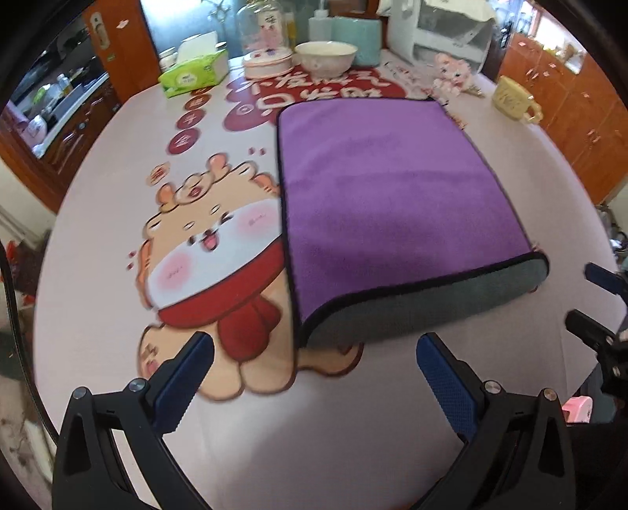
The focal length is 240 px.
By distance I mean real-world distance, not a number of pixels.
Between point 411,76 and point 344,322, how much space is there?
0.542 m

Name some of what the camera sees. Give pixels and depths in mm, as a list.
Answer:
- cartoon animal (204, 251): 214 mm

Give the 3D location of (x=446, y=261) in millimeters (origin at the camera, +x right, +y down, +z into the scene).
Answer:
(125, -4, 200)

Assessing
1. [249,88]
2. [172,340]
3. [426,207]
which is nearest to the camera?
[172,340]

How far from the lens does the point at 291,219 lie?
0.219 metres

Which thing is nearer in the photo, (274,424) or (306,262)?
(274,424)

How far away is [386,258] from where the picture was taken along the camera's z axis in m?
0.202

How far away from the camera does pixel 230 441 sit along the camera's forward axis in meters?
0.149

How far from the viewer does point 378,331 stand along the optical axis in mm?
172

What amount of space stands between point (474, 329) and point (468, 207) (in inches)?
5.33

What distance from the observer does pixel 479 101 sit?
353 millimetres

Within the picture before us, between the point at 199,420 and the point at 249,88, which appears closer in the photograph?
the point at 199,420

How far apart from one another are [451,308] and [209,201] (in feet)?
0.846

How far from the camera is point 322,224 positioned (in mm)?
216

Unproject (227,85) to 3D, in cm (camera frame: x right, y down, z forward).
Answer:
(-17.1, -36.1, 36.1)

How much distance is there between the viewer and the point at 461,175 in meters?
0.245

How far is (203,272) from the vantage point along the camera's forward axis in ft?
0.675

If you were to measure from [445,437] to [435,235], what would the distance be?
0.619 feet
